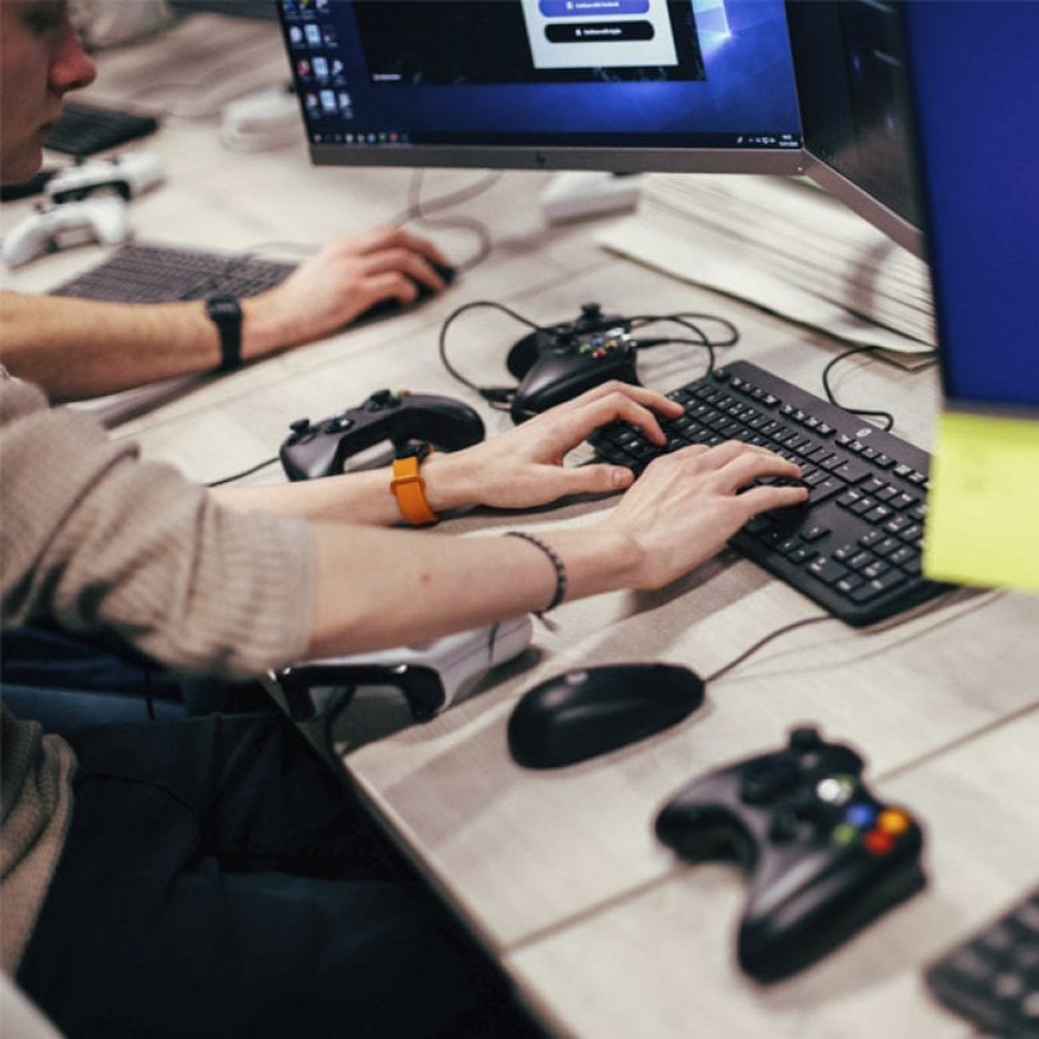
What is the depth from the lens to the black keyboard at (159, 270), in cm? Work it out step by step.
Edge pixels: (52, 294), (296, 265)
Actual span across the line of sight ≈ 31.4 cm
Span in the image = √((296 - 52)² + (294 - 265)²) = 246 px
Focal length ≈ 1300 px
Distance from the camera = focal length · actual span / span in the image = 1300 · 31.4 / 246 = 165.9 cm
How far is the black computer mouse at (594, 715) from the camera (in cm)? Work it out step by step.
Edge pixels: (507, 744), (701, 679)
Actual span across the line of sight ≈ 12.8 cm
Span in the image = √((701 - 507)² + (744 - 679)²) = 205 px
Distance from the camera = focal length · actual span / span in the image = 1300 · 12.8 / 205 = 81.2 cm
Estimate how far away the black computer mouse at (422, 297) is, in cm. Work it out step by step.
Edge pixels: (362, 322), (447, 264)
Actual span across the line of sight ≈ 12.1 cm
Span in the image = √((447 - 362)² + (322 - 264)²) = 103 px
Distance from the camera = focal length · actual span / span in the image = 1300 · 12.1 / 103 = 152.7 cm
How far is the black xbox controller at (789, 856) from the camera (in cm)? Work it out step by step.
Edge pixels: (735, 952), (924, 831)
Actual span across the line of sight ≈ 11.7 cm
Span in the image = √((924 - 735)² + (952 - 831)²) = 224 px
Distance from the camera = focal length · actual span / span in the image = 1300 · 11.7 / 224 = 67.9 cm
